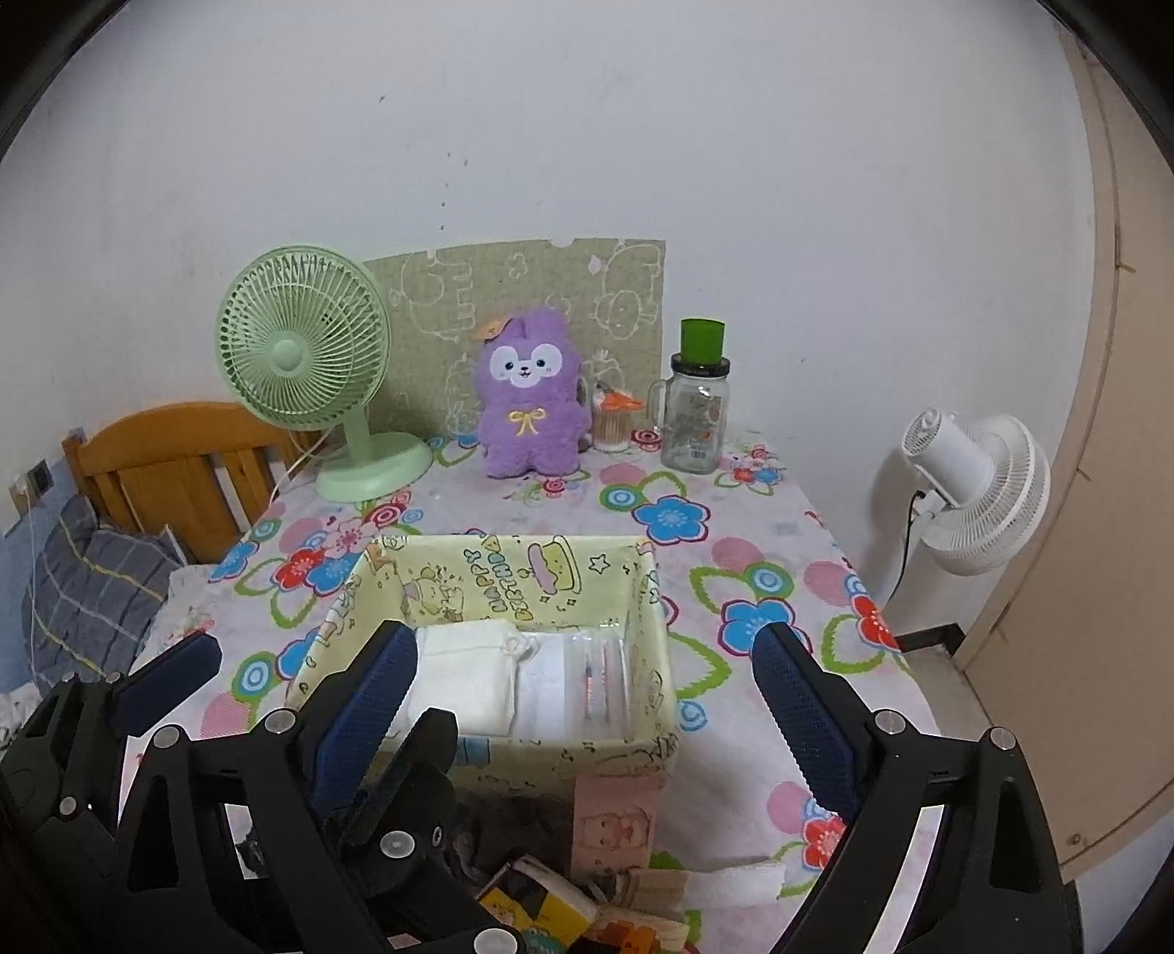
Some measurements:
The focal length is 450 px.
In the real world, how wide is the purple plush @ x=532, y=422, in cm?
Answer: Looks like 12.4 centimeters.
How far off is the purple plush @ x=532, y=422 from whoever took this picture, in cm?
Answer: That's 53.8 centimeters.
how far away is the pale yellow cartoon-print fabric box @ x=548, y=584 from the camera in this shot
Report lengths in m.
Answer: Its depth is about 0.312 meters.
